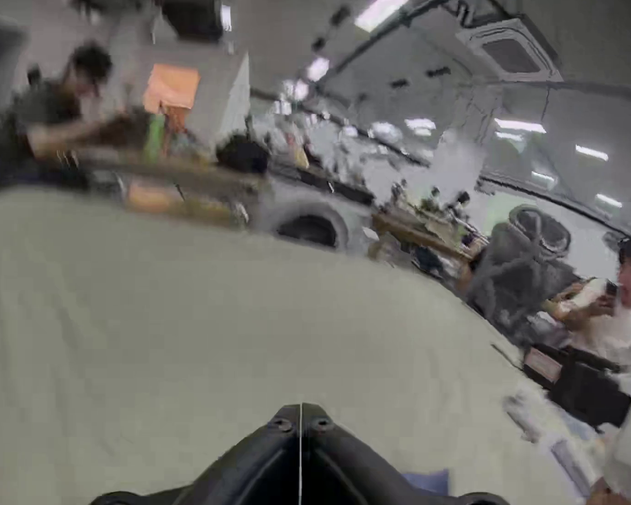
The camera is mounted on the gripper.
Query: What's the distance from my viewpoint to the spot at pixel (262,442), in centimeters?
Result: roughly 7.2 cm
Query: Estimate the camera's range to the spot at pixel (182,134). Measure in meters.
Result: roughly 1.102 m
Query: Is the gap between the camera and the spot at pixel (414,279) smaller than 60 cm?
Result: no
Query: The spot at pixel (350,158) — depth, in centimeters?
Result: roughly 792.4 cm
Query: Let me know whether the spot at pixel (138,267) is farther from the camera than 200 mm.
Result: yes
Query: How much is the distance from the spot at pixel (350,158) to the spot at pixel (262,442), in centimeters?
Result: roughly 849.9 cm
